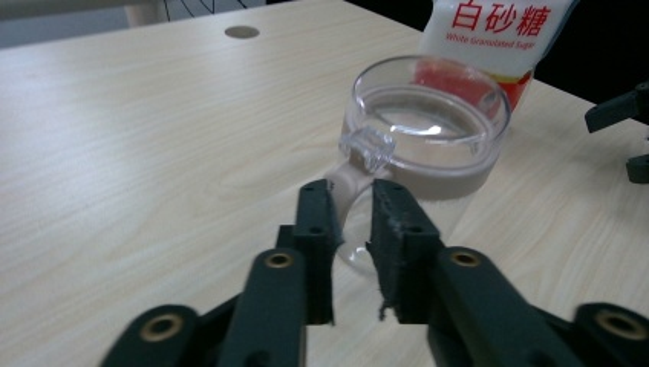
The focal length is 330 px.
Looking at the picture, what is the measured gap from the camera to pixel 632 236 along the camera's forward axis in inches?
10.16

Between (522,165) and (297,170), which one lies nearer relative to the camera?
(297,170)

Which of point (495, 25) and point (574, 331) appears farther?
point (495, 25)

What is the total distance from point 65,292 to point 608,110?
0.43 metres

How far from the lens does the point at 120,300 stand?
18.3 cm

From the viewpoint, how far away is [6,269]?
18.9 cm

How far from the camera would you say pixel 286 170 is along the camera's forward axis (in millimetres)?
274

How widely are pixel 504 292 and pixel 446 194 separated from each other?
0.09 metres

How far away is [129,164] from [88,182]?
0.03 metres

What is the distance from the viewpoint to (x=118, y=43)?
1.364 feet

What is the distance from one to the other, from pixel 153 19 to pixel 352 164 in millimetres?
1784

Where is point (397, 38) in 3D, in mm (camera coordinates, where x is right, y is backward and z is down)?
(117, -534, -234)

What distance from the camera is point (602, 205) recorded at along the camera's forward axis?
0.28m

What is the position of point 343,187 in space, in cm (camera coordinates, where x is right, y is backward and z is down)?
(0.7, -12.2, 0.1)

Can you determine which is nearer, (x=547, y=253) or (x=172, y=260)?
(x=172, y=260)

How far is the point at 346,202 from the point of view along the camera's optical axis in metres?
0.12

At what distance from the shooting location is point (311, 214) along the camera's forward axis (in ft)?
0.29

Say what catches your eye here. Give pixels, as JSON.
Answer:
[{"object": "clear glass mug", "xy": [424, 127]}]
